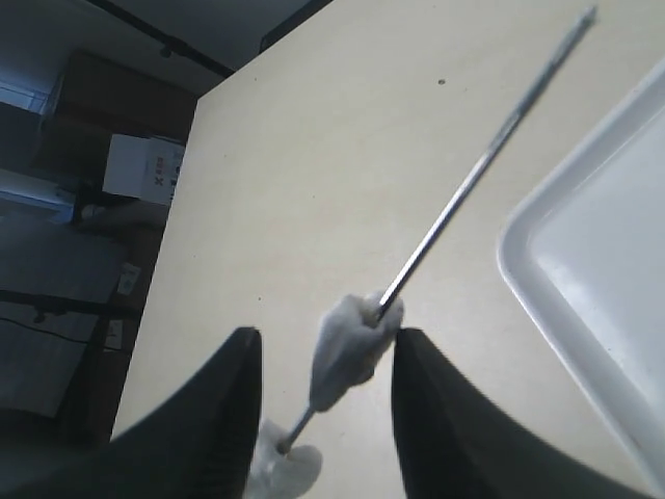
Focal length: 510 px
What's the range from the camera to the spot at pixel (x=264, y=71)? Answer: about 75.6 cm
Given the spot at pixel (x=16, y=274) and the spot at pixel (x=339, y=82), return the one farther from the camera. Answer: the spot at pixel (x=16, y=274)
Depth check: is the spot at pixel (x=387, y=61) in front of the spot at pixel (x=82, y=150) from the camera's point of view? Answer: yep
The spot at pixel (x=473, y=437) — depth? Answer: about 7.5 cm
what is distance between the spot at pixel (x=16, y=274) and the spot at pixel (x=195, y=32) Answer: about 107.0 cm
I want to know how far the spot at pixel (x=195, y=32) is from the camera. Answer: about 142.7 cm
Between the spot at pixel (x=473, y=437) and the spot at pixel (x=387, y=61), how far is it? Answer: about 46.8 cm
